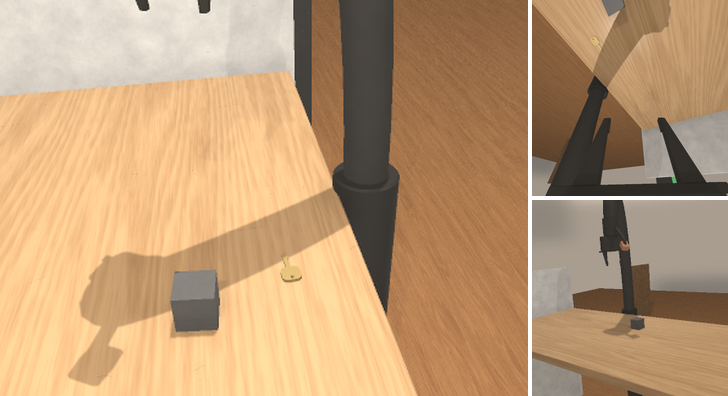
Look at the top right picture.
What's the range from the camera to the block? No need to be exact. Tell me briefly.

The block sits about 228mm away.

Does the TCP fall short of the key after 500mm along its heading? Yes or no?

no

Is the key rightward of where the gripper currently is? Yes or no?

no

